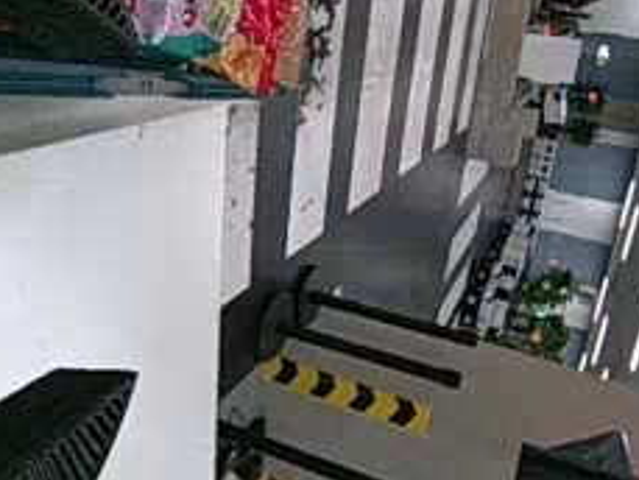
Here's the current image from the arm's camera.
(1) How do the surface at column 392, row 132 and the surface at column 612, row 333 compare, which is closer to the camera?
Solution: surface at column 392, row 132
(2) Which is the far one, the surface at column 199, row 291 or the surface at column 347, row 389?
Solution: surface at column 347, row 389
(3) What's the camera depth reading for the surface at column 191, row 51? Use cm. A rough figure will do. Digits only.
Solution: 35
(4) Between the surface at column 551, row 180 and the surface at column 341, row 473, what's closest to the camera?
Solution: surface at column 341, row 473
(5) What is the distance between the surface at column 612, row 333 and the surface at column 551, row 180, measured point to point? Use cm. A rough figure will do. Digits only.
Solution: 528
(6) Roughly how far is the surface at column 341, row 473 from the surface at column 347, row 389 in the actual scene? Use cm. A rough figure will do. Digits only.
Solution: 86
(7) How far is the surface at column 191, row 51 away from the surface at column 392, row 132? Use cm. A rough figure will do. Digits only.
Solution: 359
